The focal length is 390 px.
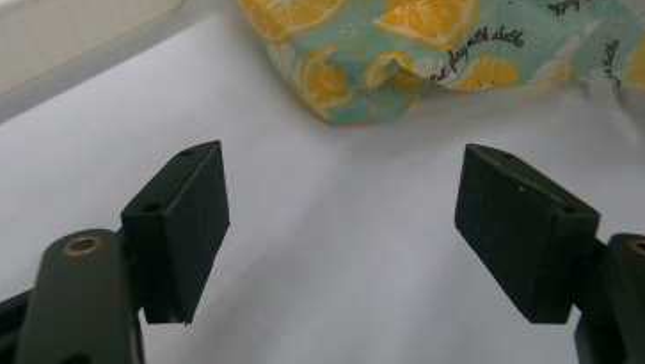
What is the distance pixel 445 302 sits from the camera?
0.491 feet

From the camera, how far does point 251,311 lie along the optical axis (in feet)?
0.446

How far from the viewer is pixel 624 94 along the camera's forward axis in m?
0.236

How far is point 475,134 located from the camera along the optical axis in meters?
0.198

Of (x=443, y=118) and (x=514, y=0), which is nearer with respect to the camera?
(x=514, y=0)

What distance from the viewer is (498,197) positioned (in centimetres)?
9.1

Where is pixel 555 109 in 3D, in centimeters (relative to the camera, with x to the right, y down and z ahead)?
(13.1, -4.1, 21.8)

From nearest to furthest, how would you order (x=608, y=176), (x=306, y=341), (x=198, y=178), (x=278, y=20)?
(x=198, y=178)
(x=306, y=341)
(x=278, y=20)
(x=608, y=176)

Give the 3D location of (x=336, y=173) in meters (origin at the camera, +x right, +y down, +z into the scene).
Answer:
(0.006, -0.004, 0.171)

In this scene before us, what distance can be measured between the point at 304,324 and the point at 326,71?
9.4 cm

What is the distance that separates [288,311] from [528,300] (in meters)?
0.082

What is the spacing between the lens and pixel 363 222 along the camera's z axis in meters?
0.161

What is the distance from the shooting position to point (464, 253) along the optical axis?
0.162 meters

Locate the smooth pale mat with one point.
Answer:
(340, 260)

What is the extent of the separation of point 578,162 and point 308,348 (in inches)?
6.59

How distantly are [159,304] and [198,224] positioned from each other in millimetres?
19

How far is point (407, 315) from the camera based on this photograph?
145 mm

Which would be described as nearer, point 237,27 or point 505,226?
point 505,226
